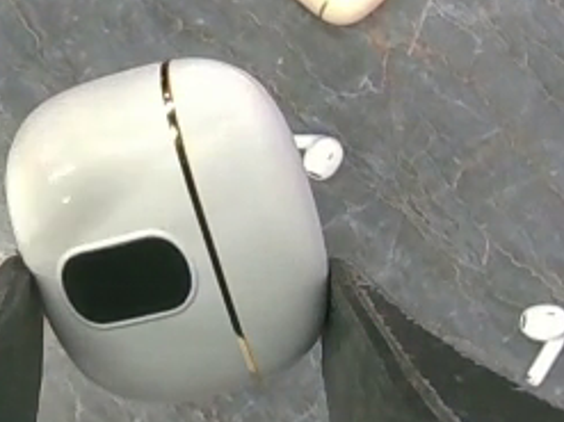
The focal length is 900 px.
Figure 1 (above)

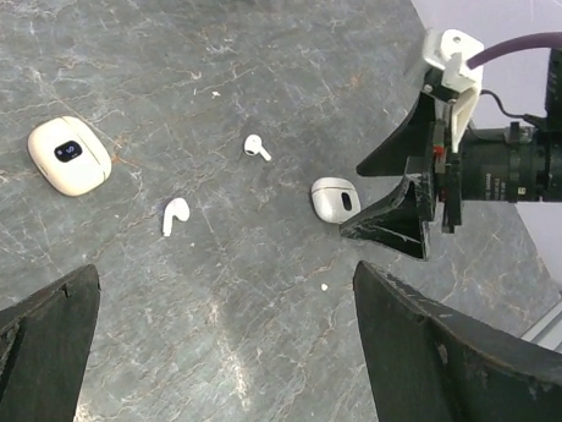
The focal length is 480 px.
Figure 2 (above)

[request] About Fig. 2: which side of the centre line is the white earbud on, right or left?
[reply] Left
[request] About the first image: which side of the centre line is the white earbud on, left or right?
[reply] Right
